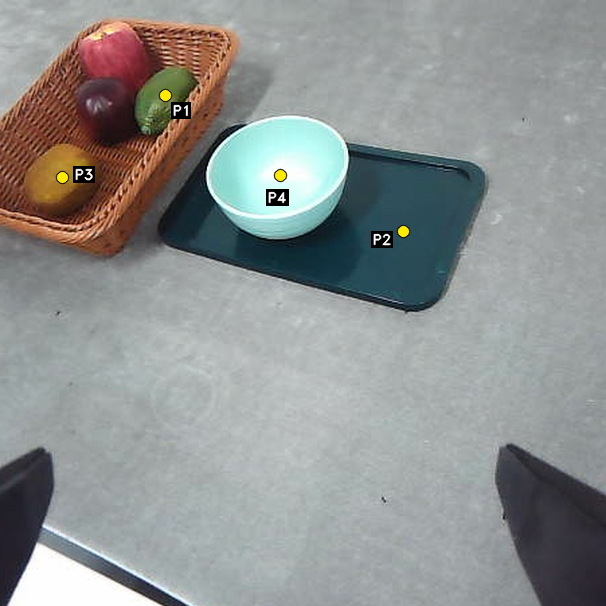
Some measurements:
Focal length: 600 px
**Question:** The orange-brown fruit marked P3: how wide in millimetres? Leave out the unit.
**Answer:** 69

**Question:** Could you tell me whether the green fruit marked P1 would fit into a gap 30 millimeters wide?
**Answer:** No.

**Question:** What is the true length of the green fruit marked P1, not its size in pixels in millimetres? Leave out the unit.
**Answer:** 75

